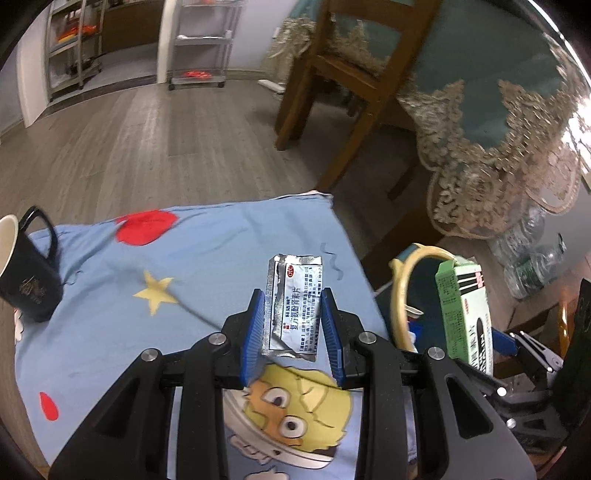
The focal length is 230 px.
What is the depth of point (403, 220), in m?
0.465
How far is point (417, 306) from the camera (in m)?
0.452
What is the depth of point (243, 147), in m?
0.782
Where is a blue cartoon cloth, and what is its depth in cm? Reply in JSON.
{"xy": [207, 259], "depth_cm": 25.9}
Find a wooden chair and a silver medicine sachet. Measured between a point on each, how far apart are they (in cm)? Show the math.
Wooden chair: pixel (347, 85), depth ≈ 46.7 cm
Silver medicine sachet: pixel (296, 307), depth ≈ 11.8 cm
Offset in the image plane ≈ 45.4 cm
Depth offset = 46.7 - 11.8 = 34.9 cm
Straight-line distance = √(offset in the image plane² + depth offset²) = √(45.4² + 34.9²) = 57.3 cm
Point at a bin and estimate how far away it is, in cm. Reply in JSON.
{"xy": [399, 292], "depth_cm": 27.2}
